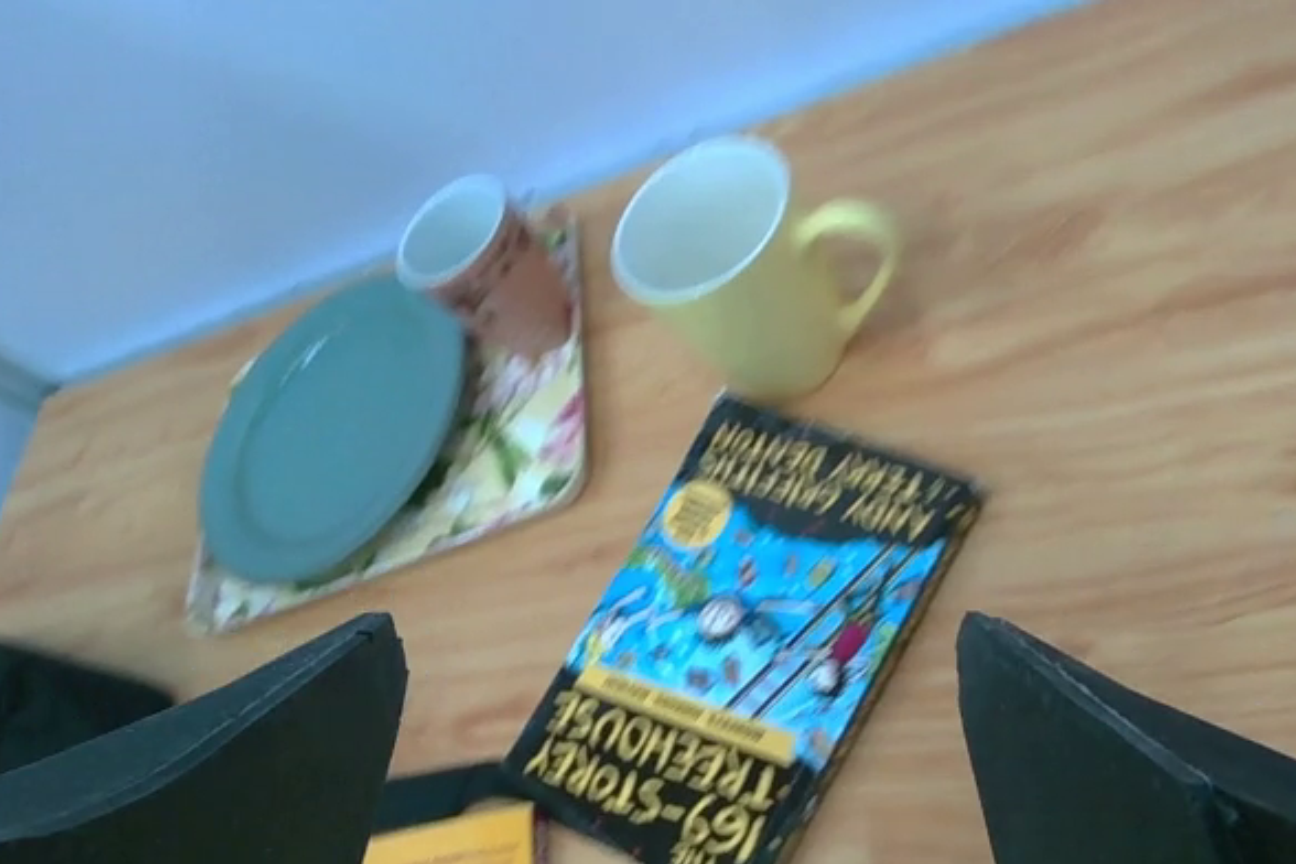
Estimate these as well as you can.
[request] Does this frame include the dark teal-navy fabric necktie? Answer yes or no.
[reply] no
[request] Need to know how long the blue book near (757, 607) is before moving on. Report lengths in centimetres. Number only.
[reply] 19.5
